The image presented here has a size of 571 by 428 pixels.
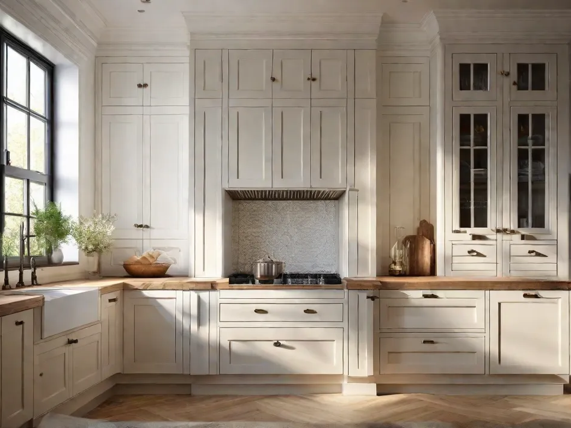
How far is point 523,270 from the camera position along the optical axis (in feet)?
13.7

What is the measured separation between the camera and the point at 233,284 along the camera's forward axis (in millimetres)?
3850

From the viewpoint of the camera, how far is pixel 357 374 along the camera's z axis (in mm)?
3811

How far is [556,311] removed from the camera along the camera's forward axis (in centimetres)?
388

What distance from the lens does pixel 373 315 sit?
3.85 metres

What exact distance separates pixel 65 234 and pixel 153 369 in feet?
3.86

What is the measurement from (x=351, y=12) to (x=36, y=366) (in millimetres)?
3273

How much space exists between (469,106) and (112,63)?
2.96 meters

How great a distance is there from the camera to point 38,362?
9.03ft

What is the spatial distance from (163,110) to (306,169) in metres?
1.34

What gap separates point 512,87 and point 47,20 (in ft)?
11.5

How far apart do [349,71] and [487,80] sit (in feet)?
3.62

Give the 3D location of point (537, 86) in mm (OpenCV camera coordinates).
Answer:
(1996, -1010, 4207)

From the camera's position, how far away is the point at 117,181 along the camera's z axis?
4408 mm

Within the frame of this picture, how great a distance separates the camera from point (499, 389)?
3947mm

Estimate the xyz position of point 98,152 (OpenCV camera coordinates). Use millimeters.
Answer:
(-1575, -519, 4402)

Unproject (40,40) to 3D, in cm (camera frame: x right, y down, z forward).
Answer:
(-169, -120, 361)

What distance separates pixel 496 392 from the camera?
394 centimetres
